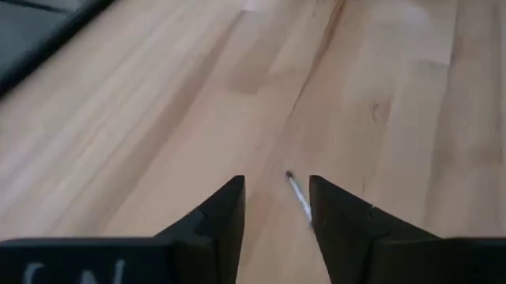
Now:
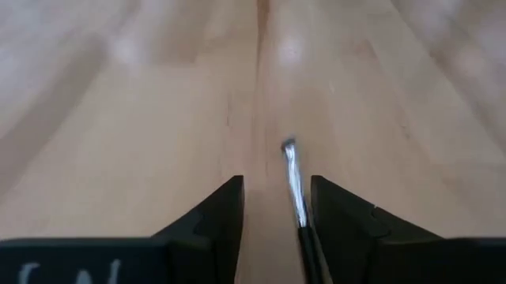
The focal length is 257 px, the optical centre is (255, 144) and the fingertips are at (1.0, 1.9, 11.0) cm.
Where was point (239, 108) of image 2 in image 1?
[268, 139]
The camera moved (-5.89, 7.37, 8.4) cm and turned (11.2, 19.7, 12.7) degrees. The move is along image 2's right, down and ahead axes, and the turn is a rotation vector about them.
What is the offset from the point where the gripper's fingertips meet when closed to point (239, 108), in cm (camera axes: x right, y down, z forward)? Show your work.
Same point in image 1: (268, 139)
Lens distortion: small
Without the rotation = (268, 139) rotated by (-11.2, -19.7, -12.7) degrees = (182, 198)
Disparity in y = 198 - 108 = 90 px
Pixels from centre = 198 - 144 = 54 px
Depth = (focal length × move down - pixels from centre × move ahead) / disparity = (257 × 7.37 - 54 × 8.4) / 90 = (1894.09 - 453.6) / 90 = 1440.49 / 90 = 16.0 cm
Right of the camera = (x - centre x) × depth / focal length = (239 - 255) × 16.0 / 257 = -1.0 cm
Down from the camera = (y - centre y) × depth / focal length = (108 - 144) × 16.0 / 257 = -2.2 cm
Offset = (right, down, depth) - fingertips = (-1.0, -2.2, 16.0) - (1.0, 1.9, 11.0) = (-2.0, -4.1, 5.0) cm
Would the fingertips close on that exact spot? no
